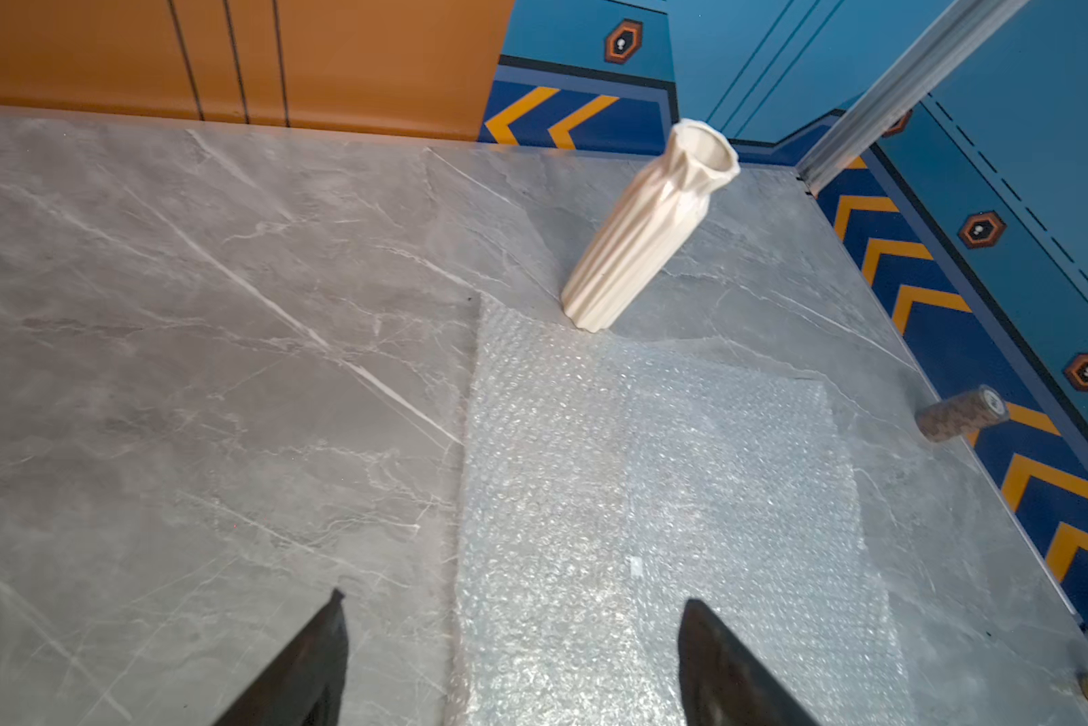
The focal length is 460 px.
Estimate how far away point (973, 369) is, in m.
0.63
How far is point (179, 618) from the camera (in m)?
0.26
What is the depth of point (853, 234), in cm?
75.4
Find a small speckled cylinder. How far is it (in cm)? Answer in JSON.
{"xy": [959, 414], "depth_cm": 52.0}
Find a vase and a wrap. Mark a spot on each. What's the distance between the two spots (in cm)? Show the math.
Vase: pixel (649, 228), depth ≈ 33.8 cm
Wrap: pixel (656, 516), depth ≈ 38.0 cm
Gap across the image ≈ 21.3 cm
Depth gap = 38.0 − 33.8 = 4.2 cm
Total distance = √(gap across the image² + depth gap²) = √(21.3² + 4.2²) = 21.7 cm
